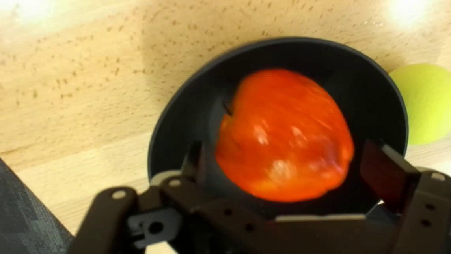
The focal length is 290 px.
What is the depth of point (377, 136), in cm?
20.4
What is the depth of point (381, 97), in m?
0.182
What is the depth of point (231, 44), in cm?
20.7
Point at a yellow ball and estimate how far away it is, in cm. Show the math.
Pixel: (431, 90)
Opposite edges: (421, 63), (441, 136)
Size in pixels = sqrt((441 - 421)^2 + (136 - 63)^2) = 76 px
Actual size ≈ 5.3 cm
Distance = focal length * actual size / size in pixels = 290 * 5.3 / 76 = 20.2 cm
